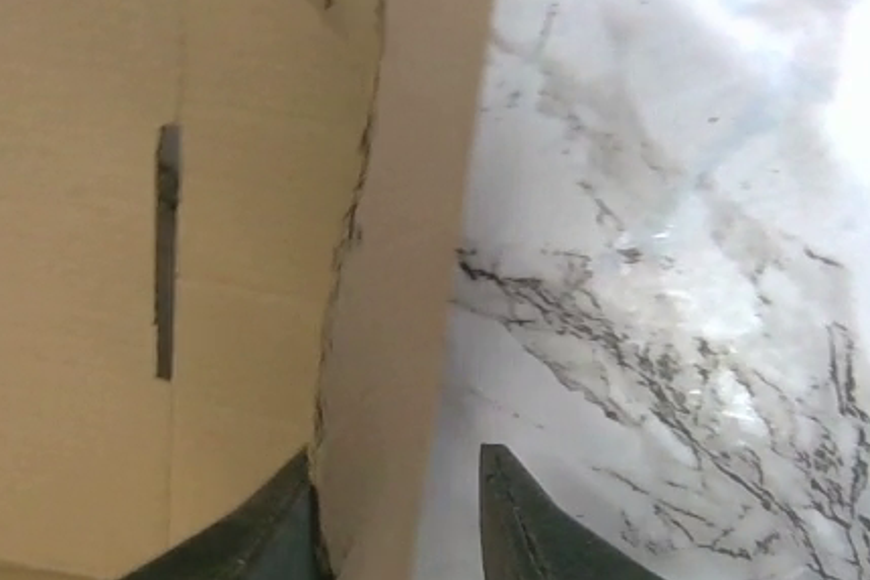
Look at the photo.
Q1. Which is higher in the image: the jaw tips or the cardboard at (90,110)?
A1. the cardboard at (90,110)

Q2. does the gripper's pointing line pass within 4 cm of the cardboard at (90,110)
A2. nope

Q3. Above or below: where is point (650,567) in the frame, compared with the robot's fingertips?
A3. below

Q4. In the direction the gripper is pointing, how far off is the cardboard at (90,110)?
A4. 0.08 m

